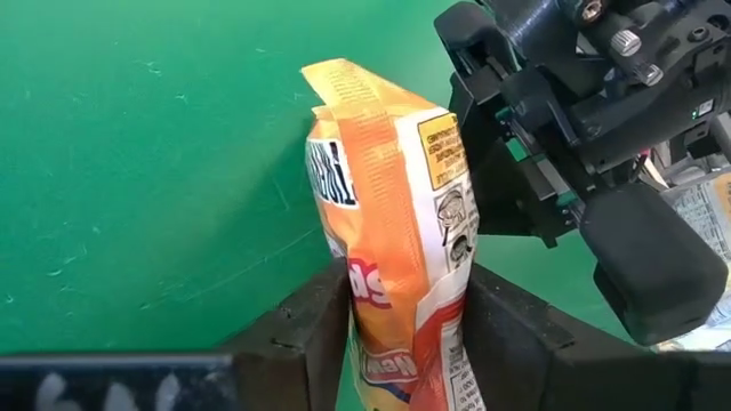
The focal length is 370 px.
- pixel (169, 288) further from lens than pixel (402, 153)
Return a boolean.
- True
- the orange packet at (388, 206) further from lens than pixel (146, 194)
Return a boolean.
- False
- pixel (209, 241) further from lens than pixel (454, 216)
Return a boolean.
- True
